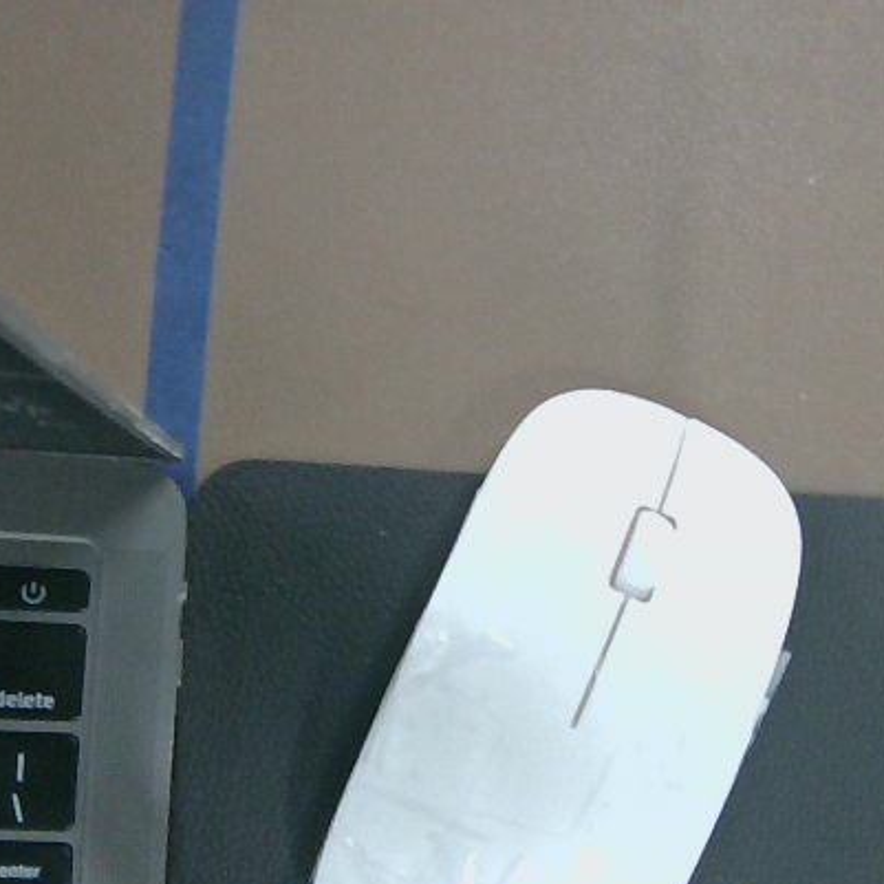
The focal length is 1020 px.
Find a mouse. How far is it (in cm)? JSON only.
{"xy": [578, 693], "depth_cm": 17.4}
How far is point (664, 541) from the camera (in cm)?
17.6
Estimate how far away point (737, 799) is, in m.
0.19
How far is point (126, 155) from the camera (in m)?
0.18
